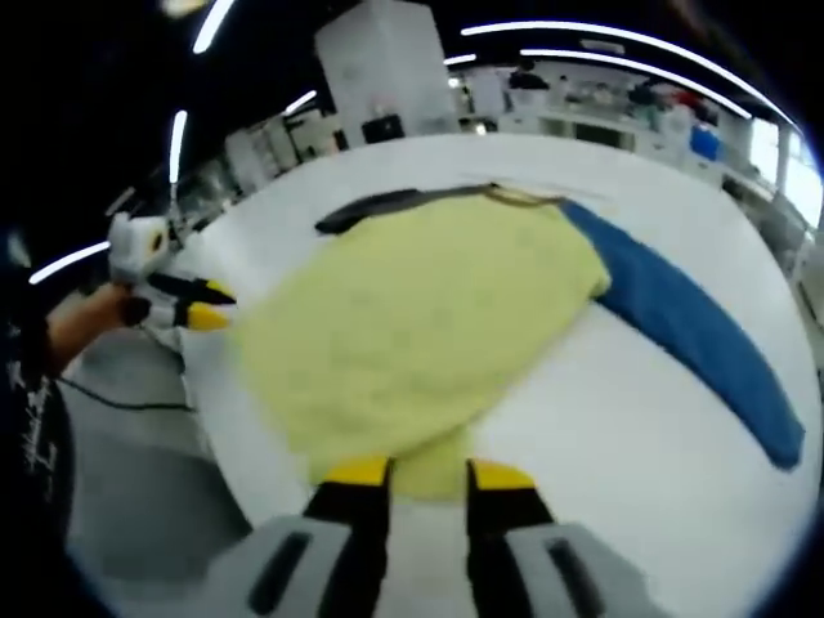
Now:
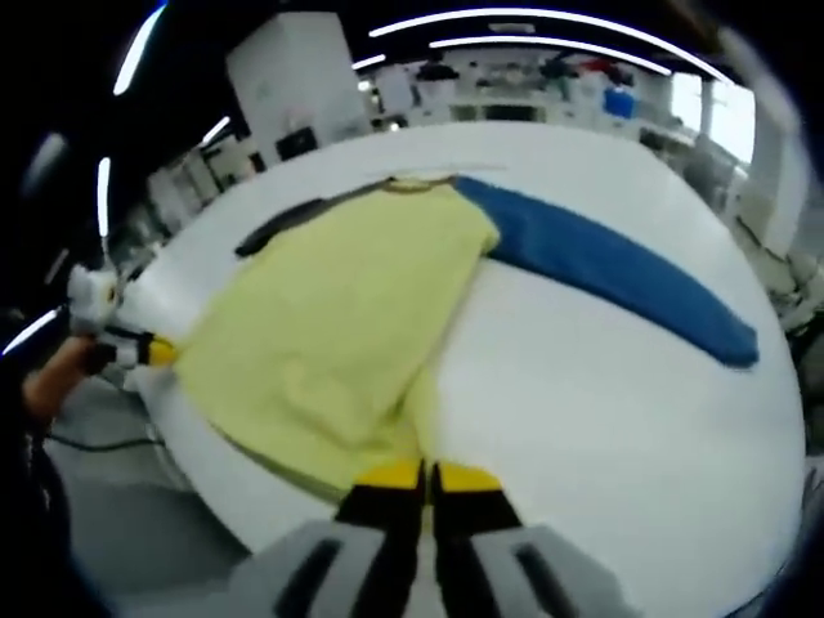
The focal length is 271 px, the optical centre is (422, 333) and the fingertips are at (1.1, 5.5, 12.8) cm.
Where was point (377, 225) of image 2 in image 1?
[480, 236]
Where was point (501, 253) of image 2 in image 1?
[609, 300]
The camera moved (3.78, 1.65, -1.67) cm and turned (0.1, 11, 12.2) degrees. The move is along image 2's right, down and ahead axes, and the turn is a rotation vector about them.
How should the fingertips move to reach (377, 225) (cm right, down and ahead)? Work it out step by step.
In image 1: (480, 236)
Lens distortion: too large to triangulate
Depth ≈ 29.2 cm
Right of the camera ≈ -5.2 cm
Down from the camera ≈ -12.5 cm
From the fingertips = (right, down, depth) − fingertips = (-5.2, -12.5, 29.2) − (1.1, 5.5, 12.8) = (-6.3, -18.0, 16.4) cm
Is that point where the fingertips would close? no
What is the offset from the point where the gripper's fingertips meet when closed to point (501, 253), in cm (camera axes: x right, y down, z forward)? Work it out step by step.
In image 1: (609, 300)
Lens distortion: too large to triangulate
Depth ≈ 23.4 cm
Right of the camera ≈ 7.2 cm
Down from the camera ≈ -7.4 cm
From the fingertips = (right, down, depth) − fingertips = (7.2, -7.4, 23.4) − (1.1, 5.5, 12.8) = (6.1, -12.9, 10.6) cm
Is that point where the fingertips would close? no
